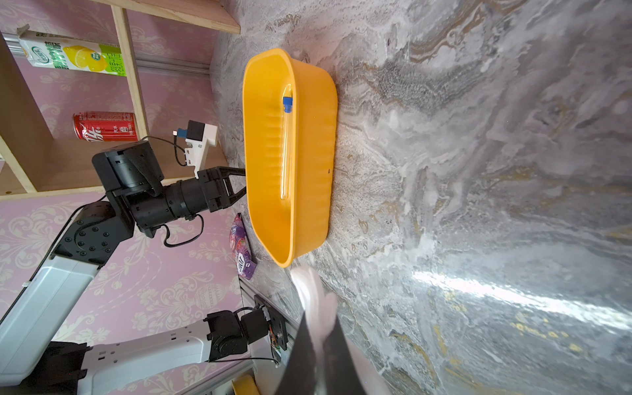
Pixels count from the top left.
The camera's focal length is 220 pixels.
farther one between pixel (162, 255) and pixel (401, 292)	pixel (162, 255)
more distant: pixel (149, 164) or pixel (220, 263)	pixel (220, 263)
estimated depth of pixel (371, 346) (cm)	27
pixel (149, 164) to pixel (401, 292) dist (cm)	38
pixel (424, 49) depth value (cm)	17
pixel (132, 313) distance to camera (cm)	68
